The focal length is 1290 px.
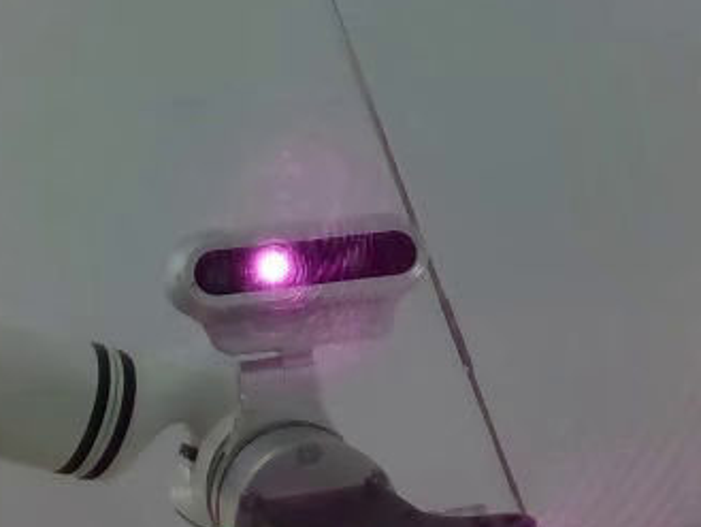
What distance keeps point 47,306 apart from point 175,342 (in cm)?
8.4

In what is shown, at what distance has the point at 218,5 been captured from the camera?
31.62 inches

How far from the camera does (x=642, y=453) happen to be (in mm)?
850

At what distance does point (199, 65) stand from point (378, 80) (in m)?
0.11

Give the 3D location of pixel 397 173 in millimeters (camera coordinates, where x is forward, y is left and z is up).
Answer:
(822, -30, 57)

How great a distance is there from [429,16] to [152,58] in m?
0.18

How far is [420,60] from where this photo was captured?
0.82 metres

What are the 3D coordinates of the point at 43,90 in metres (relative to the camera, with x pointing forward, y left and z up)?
(0.800, 0.193, 0.109)

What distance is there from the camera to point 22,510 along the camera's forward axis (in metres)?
0.81

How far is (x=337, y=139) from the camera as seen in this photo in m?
0.81

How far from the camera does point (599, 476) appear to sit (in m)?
0.85

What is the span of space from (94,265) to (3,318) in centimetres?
6.6

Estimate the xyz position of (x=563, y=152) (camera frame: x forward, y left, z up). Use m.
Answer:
(0.829, -0.136, 0.071)

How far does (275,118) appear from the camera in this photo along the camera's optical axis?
0.81 metres

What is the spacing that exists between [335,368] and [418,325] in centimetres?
6.0

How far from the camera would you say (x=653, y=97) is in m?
0.83

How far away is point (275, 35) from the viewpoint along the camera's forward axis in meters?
0.81

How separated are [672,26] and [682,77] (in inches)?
1.31
